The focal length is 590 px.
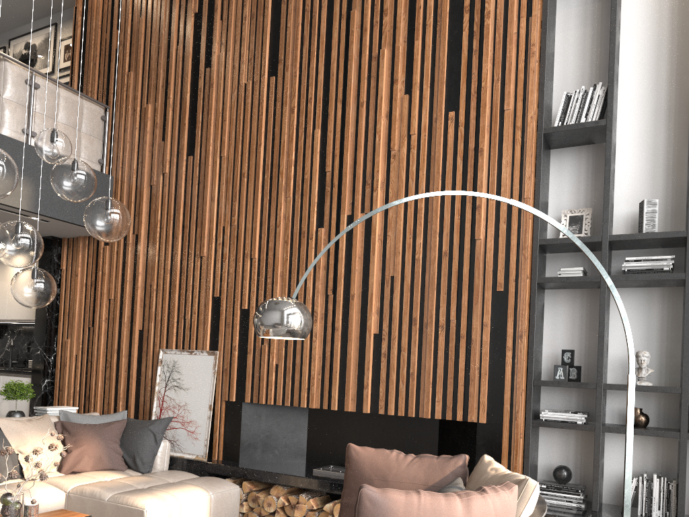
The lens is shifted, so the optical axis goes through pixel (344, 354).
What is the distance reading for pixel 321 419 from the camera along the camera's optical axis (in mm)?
5416

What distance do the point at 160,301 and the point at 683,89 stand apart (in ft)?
15.5

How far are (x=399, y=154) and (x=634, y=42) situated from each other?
6.15 ft

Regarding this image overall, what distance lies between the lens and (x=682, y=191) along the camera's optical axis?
13.6 feet

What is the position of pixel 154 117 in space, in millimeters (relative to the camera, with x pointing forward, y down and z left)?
(5985, -2407, 1932)

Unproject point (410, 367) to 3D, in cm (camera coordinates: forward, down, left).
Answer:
(454, 10, -51)

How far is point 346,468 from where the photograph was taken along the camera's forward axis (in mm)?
3574

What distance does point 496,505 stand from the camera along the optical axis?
244cm

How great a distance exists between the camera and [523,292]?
4.15 metres

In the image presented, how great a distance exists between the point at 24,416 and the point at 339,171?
11.6 feet

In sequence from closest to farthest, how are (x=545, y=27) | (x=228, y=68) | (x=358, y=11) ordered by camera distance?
(x=545, y=27)
(x=358, y=11)
(x=228, y=68)

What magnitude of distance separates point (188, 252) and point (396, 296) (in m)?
2.27

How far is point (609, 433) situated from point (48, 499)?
4.08 meters

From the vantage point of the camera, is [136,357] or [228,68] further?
[136,357]

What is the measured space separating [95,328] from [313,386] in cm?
275

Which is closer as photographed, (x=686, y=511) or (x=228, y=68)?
(x=686, y=511)

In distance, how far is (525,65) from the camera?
4.24 meters

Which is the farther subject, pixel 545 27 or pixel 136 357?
pixel 136 357

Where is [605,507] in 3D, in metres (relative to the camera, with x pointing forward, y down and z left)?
(4.14, 1.08, -1.84)

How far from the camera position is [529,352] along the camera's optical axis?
427cm

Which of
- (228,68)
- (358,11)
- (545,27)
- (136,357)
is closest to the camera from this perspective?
(545,27)

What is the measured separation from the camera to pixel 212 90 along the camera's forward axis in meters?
5.57

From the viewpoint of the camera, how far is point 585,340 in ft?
14.5
